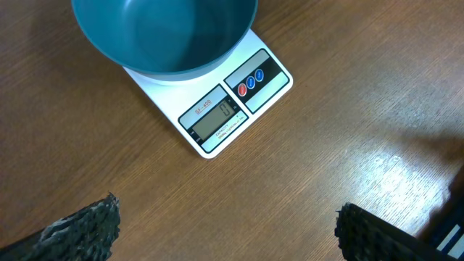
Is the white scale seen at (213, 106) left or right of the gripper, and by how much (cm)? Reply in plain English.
The sideways correction needed to align the end effector with the white scale seen at (213, 106) is 2.3 centimeters to the left.
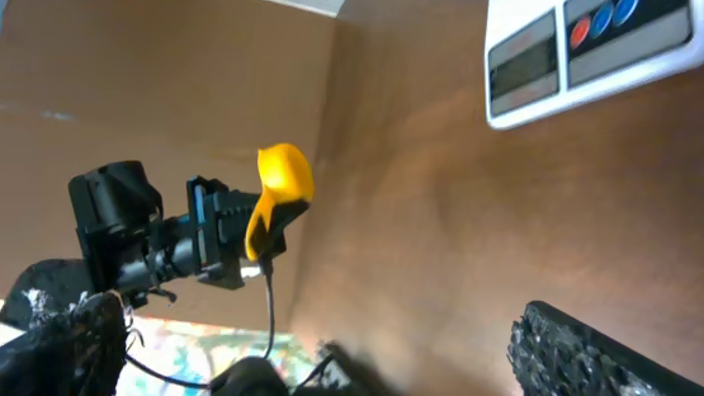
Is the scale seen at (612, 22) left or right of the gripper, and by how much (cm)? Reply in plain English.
The sideways correction needed to align the end effector with the scale seen at (612, 22) is 15.3 centimeters to the right.
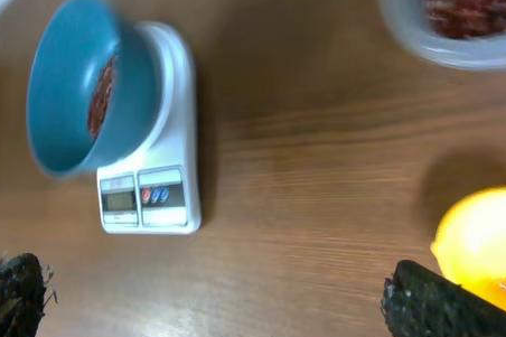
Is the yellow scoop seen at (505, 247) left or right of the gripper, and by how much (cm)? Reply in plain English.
The sideways correction needed to align the end effector with the yellow scoop seen at (505, 247) is 15.0 centimeters to the right.
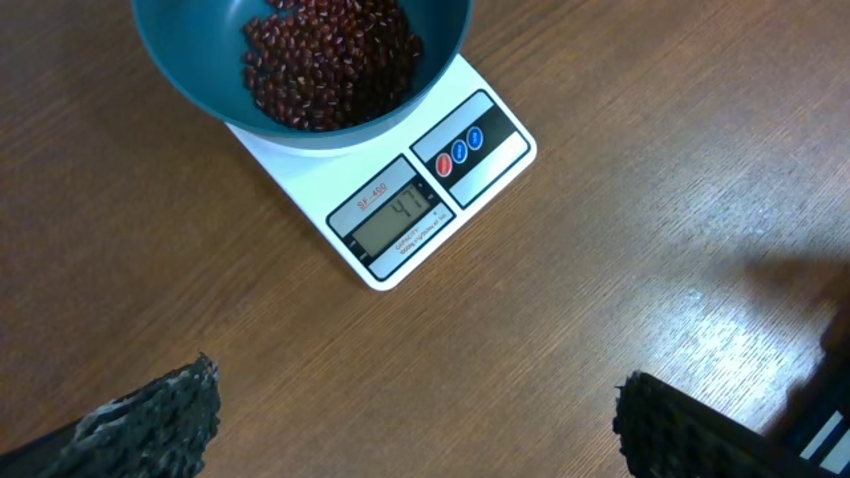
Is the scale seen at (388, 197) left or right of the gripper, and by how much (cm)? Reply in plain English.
The sideways correction needed to align the end effector with the scale seen at (388, 197) is 2.4 centimeters to the left.
